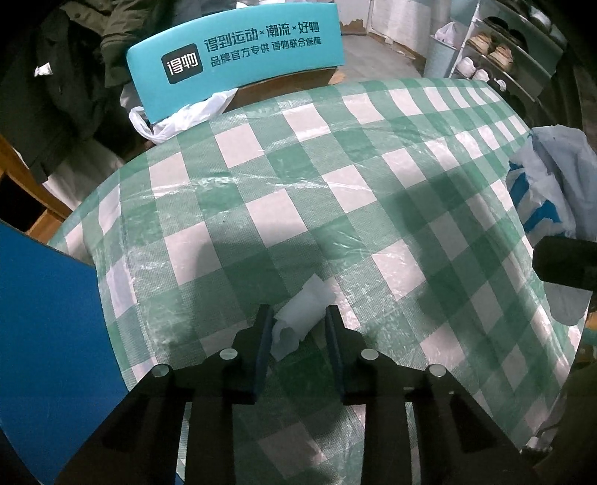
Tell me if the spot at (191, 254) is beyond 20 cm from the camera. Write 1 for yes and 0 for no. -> 0
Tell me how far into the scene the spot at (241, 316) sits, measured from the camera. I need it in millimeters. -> Around 124 mm.
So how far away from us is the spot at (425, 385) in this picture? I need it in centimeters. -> Around 6.1 cm.
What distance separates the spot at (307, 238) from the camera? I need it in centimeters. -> Around 14.6 cm.
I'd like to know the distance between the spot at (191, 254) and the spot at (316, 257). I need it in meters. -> Around 0.079 m.
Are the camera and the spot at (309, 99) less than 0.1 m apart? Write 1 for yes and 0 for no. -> 0
